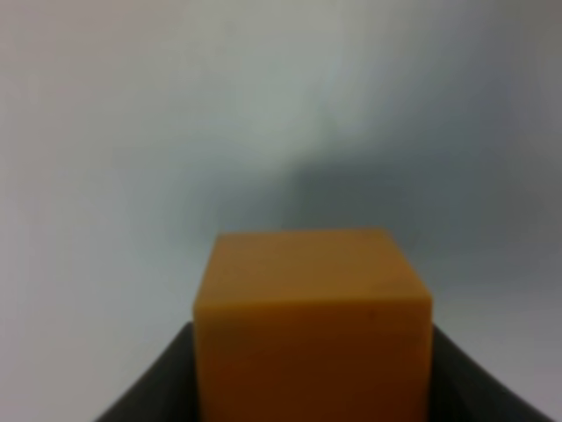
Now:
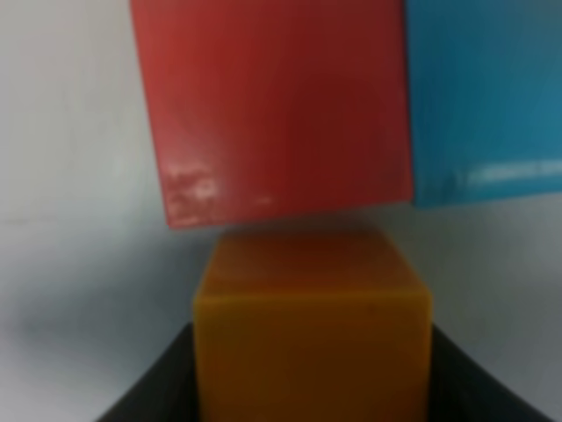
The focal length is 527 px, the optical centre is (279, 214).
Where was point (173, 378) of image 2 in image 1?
on the gripper
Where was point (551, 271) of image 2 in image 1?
out of view
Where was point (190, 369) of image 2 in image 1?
on the gripper
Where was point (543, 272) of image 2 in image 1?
out of view
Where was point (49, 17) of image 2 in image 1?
out of view
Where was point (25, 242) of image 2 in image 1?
out of view
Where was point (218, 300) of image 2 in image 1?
moved
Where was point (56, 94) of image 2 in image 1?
out of view
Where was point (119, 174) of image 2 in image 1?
out of view
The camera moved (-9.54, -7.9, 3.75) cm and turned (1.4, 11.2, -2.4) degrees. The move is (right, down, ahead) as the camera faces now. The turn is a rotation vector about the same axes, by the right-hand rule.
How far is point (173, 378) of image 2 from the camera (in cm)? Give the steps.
In image 1: it moves with the camera, so can't triangulate
Depth ≈ 9.4 cm
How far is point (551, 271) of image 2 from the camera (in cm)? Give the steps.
In image 1: out of view, so can't triangulate
Depth ≈ 12.6 cm
